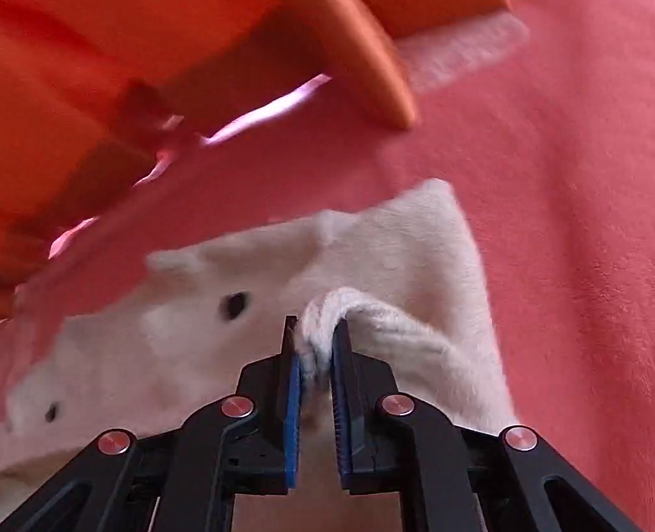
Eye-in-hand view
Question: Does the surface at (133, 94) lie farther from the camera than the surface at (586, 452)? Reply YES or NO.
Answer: YES

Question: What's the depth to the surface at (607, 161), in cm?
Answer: 15.3 centimeters

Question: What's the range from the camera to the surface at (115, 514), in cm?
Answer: 5.3 centimeters

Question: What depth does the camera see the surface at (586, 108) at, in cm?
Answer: 17.1 centimeters

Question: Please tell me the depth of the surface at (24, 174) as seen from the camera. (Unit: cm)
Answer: 31.3 centimeters

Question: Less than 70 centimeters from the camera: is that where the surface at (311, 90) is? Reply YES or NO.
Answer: YES

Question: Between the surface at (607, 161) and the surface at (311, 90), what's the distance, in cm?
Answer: 24.1 centimeters

